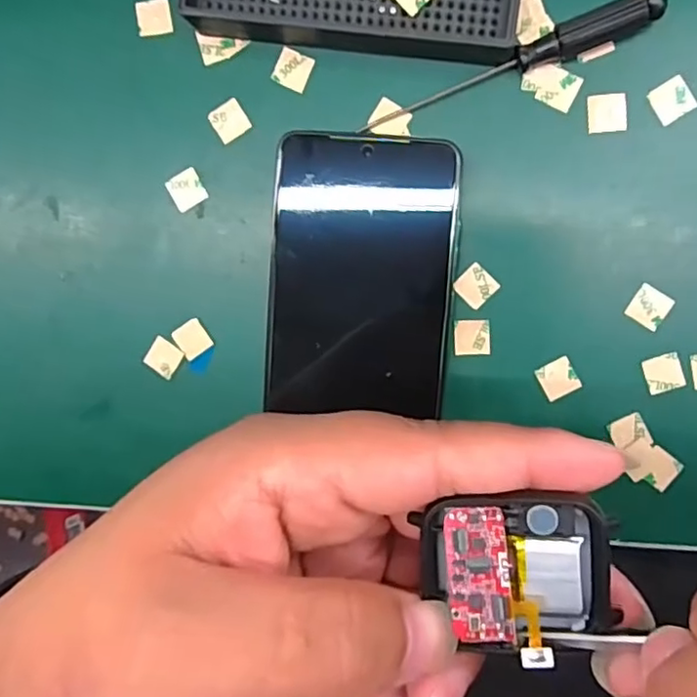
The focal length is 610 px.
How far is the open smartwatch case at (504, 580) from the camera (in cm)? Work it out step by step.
Edge pixels: (419, 568), (611, 568)
True span ≈ 4.5 cm
Apparent span = 611 - 419 = 192 px
Distance from the camera = focal length * true span / apparent span = 610 * 4.5 / 192 = 14.3 cm
